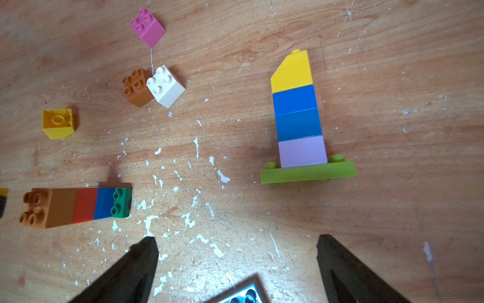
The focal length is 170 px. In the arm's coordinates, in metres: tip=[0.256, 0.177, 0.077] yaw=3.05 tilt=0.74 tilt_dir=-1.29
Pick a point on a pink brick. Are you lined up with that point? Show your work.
Pink brick: pixel (147, 26)
Spot straight below the gripper: (260, 222)
Gap right in the picture ~ -0.142 m
Gap up in the picture ~ 0.221 m
Picture right, in the arm's axes = (cos(yaw), sin(yaw)) = (cos(3.05), sin(3.05)) = (-0.996, 0.091)
Picture up, in the arm's axes = (-sin(yaw), cos(yaw)) = (-0.091, -0.996)
Move = gap right * picture right + gap up * picture up = -0.142 * (-0.996, 0.091) + 0.221 * (-0.091, -0.996) = (0.121, -0.233) m
Target = tip + move = (0.256, 0.177) + (0.121, -0.233) = (0.377, -0.056) m
Length of the move = sqrt(0.121**2 + (-0.233)**2) = 0.263 m
Lined up (within 0.02 m)? 0.263 >= 0.02, so no
